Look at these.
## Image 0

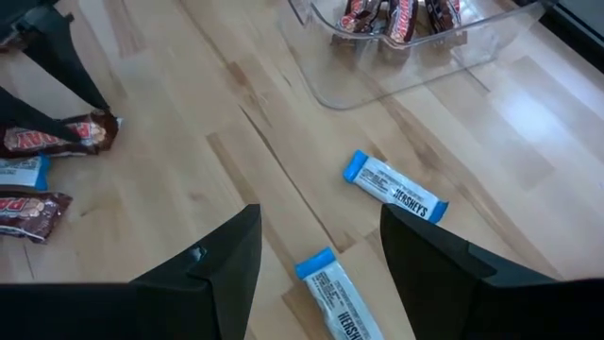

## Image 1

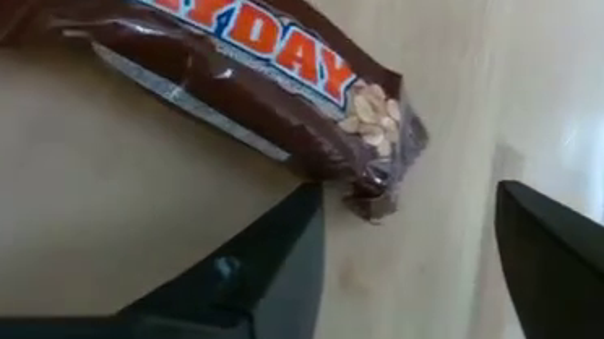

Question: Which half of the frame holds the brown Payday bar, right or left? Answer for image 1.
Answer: left

